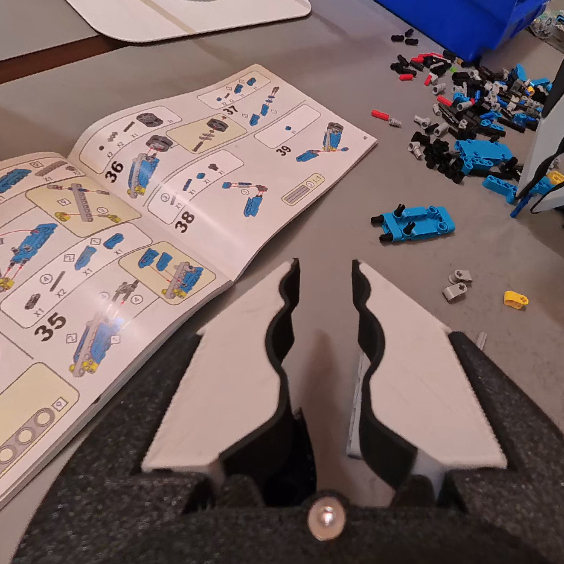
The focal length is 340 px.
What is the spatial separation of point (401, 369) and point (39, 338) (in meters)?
0.16

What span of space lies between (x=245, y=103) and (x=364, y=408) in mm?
273

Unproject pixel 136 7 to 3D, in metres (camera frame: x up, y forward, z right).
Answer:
(0.232, 0.323, -0.118)

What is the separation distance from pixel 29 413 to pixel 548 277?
32.6 cm

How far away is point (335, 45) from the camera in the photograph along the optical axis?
0.36 meters

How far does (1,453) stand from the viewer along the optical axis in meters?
0.15

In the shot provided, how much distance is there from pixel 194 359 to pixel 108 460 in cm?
2.7

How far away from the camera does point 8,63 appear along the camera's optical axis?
26.8cm

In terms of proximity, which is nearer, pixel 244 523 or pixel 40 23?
pixel 244 523

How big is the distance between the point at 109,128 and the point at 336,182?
148 millimetres

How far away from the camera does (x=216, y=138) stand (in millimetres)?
249

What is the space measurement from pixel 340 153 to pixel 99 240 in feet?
0.59

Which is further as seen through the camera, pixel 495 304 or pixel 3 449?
pixel 495 304

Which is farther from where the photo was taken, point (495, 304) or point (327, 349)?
point (495, 304)

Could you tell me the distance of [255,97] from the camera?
0.29 metres

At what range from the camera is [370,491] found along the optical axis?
0.512 feet

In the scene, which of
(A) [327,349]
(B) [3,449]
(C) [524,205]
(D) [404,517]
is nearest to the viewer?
(D) [404,517]

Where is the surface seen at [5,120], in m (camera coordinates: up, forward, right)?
(0.098, 0.242, -0.164)

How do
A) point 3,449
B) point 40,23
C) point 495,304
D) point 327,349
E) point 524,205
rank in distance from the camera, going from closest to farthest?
point 3,449 < point 327,349 < point 495,304 < point 524,205 < point 40,23

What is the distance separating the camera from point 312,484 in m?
0.15

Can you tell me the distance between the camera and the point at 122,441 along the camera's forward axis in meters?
0.07

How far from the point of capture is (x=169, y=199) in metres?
0.21

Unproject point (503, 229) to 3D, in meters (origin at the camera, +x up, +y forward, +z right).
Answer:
(0.043, 0.260, 0.184)
